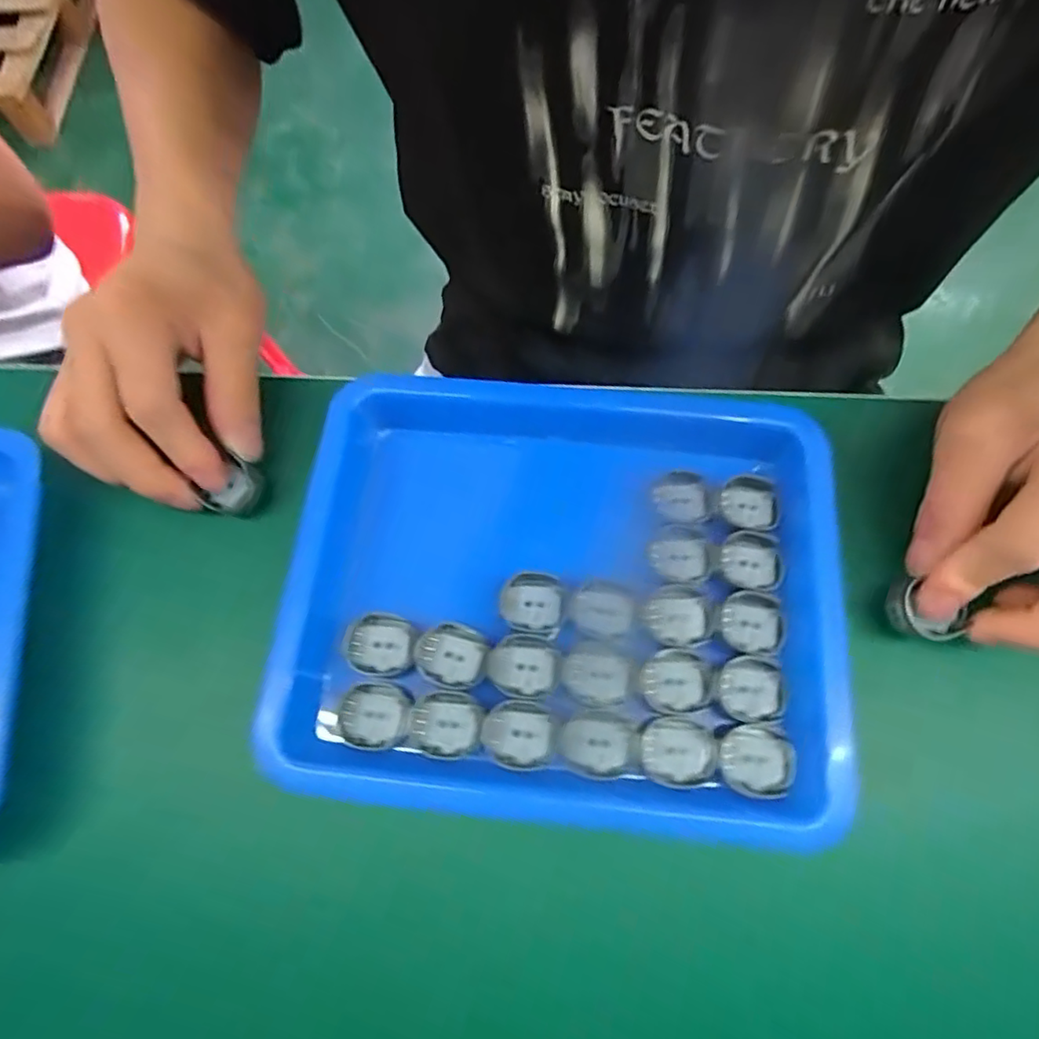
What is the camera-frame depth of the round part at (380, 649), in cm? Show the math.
Edges: (344, 639), (415, 639)
Real size across the line of sight ≈ 2.9 cm
Size in the image = 415 − 344 = 71 px
Focal length ≈ 600 px
Depth = focal length × real size / size in the image = 600 × 2.9 / 71 = 24.5 cm
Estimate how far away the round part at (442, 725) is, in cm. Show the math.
Edges: (409, 725), (481, 725)
Real size across the line of sight ≈ 2.8 cm
Size in the image = 481 − 409 = 72 px
Depth = focal length × real size / size in the image = 600 × 2.8 / 72 = 23.3 cm
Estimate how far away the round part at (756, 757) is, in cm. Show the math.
Edges: (717, 761), (795, 761)
Real size across the line of sight ≈ 3.0 cm
Size in the image = 795 − 717 = 78 px
Depth = focal length × real size / size in the image = 600 × 3.0 / 78 = 23.1 cm
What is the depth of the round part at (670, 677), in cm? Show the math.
Edges: (639, 681), (710, 681)
Real size across the line of sight ≈ 2.9 cm
Size in the image = 710 − 639 = 71 px
Depth = focal length × real size / size in the image = 600 × 2.9 / 71 = 24.5 cm
